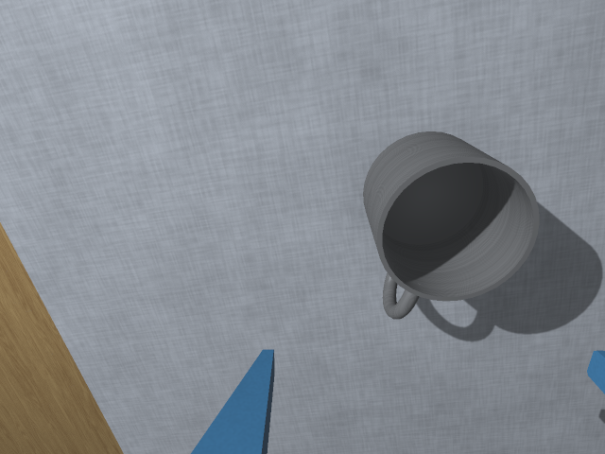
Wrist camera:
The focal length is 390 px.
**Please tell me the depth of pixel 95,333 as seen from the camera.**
35.3 cm

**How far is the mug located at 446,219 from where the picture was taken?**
29.1 cm

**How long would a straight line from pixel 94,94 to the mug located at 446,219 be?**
26.9 cm

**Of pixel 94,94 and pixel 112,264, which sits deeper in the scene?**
pixel 112,264

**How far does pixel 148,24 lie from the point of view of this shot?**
24.9 cm

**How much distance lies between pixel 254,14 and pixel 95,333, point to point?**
30.1 cm

